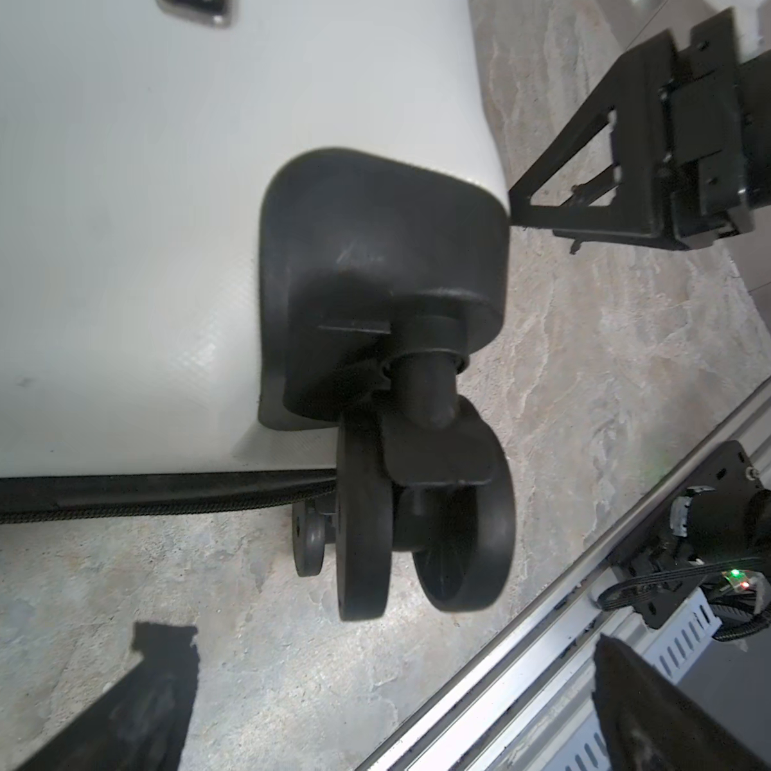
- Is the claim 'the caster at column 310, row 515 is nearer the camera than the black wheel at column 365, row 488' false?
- Yes
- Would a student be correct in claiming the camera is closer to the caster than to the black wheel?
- No
